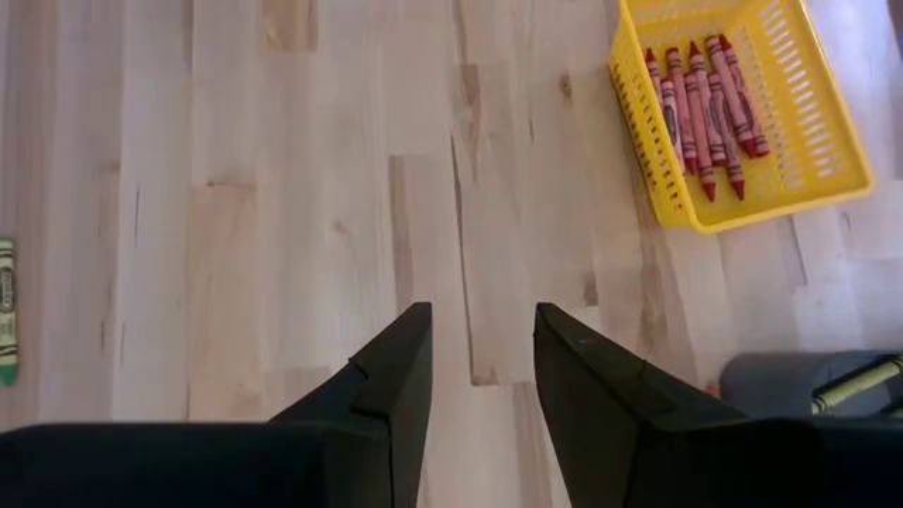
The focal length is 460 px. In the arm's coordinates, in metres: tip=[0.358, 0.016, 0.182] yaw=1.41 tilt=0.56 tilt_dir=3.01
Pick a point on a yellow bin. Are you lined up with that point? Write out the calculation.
Yellow bin: pixel (833, 134)
Where the gripper would land: (470, 341)
Offset right in the image ~ 0.216 m
Offset up in the image ~ 0.121 m
Image right, in the arm's axes = (cos(yaw), sin(yaw)) = (cos(1.41), sin(1.41)) = (0.160, 0.987)
Image up, in the arm's axes = (-sin(yaw), cos(yaw)) = (-0.987, 0.160)
Move = offset right * image right + offset up * image up = 0.216 * (0.160, 0.987) + 0.121 * (-0.987, 0.160) = (-0.085, 0.233) m
Target = tip + move = (0.358, 0.016) + (-0.085, 0.233) = (0.273, 0.249) m
Length of the move = sqrt((-0.085)**2 + 0.233**2) = 0.248 m
Lined up (within 0.02 m)? 0.248 >= 0.02, so no
